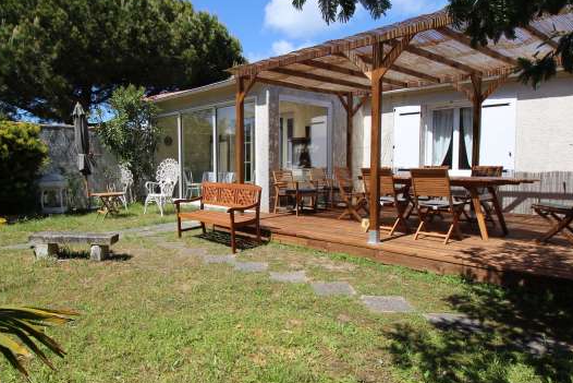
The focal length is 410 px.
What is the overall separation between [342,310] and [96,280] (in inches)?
107

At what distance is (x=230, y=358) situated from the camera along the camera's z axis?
277cm

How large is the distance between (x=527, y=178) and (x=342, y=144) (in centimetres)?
391

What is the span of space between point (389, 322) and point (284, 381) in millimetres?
1312

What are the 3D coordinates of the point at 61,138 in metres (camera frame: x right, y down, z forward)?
(-5.82, -1.38, 10.06)

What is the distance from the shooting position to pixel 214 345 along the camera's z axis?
296 cm

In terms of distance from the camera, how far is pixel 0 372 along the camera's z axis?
2.49 meters

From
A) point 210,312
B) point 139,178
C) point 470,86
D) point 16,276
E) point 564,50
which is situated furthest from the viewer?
point 139,178

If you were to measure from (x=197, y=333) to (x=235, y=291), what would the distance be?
40.5 inches

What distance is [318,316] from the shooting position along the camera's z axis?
11.7ft

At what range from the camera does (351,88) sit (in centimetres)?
961

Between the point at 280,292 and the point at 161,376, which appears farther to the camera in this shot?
the point at 280,292

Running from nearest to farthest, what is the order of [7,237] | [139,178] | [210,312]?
[210,312] < [7,237] < [139,178]

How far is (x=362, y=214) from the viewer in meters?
8.32

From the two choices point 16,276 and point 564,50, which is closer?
point 564,50

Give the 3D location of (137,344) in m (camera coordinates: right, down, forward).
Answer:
(-1.10, 1.13, 2.94)

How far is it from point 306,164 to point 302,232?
494 cm

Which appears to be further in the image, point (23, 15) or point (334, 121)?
point (23, 15)

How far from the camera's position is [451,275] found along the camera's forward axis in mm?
4780

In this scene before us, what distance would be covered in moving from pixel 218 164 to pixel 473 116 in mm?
5653

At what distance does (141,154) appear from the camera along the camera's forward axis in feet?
35.1

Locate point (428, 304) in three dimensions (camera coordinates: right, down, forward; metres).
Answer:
(1.30, 1.05, 3.97)

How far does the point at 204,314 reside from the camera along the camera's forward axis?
3.52 meters
